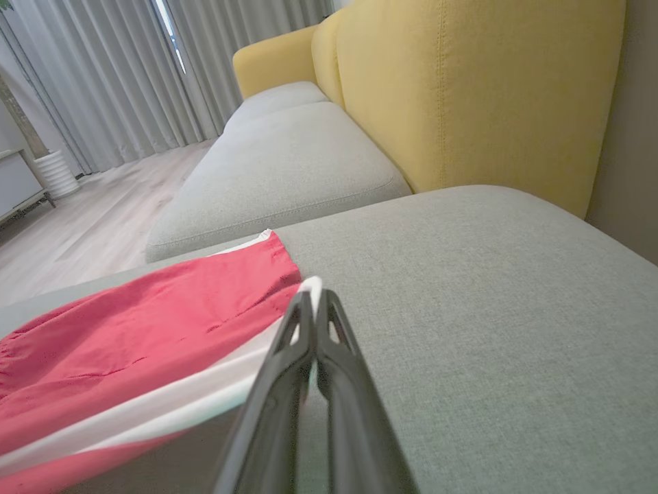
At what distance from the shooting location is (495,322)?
259mm

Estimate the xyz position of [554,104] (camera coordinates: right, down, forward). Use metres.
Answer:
(0.348, -0.219, 0.546)

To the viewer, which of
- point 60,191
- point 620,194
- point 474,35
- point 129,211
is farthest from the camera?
point 60,191

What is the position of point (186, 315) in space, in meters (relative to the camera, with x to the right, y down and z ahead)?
(-0.133, 0.064, 0.304)

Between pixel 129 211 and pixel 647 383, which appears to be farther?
pixel 129 211

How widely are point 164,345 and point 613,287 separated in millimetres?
372

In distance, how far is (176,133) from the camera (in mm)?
3480

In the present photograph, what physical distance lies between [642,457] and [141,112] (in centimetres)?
406.0

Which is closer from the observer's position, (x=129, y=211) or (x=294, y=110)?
(x=294, y=110)

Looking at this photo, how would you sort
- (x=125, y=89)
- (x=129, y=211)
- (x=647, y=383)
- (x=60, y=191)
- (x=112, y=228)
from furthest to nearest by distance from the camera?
(x=125, y=89) → (x=60, y=191) → (x=129, y=211) → (x=112, y=228) → (x=647, y=383)

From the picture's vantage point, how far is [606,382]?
0.206 meters

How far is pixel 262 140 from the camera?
3.358 feet

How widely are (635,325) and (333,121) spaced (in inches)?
38.74

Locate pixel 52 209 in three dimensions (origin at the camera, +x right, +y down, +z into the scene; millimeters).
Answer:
(-2218, -305, 2584)

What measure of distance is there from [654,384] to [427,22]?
52.8 centimetres

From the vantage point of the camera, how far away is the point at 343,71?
138.4 cm

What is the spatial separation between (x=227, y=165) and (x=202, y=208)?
8.96 inches

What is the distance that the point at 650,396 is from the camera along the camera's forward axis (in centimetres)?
19.4

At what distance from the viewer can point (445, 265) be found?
0.326 m

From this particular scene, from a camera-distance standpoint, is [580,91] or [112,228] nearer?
[580,91]

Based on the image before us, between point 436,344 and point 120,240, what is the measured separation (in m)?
1.809

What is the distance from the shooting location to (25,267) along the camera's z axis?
1655 millimetres

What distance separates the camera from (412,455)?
0.188 m
